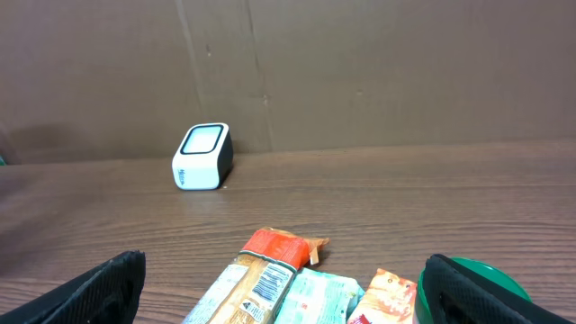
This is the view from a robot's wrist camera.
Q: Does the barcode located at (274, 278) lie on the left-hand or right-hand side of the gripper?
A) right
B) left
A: B
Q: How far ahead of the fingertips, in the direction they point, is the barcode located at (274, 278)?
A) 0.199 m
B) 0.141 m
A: B
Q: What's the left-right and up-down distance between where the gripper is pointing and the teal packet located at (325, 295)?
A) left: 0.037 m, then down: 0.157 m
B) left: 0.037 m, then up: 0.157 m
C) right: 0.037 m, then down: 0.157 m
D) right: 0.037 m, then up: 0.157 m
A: C
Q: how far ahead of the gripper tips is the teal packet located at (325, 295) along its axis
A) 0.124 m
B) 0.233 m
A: A
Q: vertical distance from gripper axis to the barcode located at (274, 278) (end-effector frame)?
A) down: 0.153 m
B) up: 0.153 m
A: A
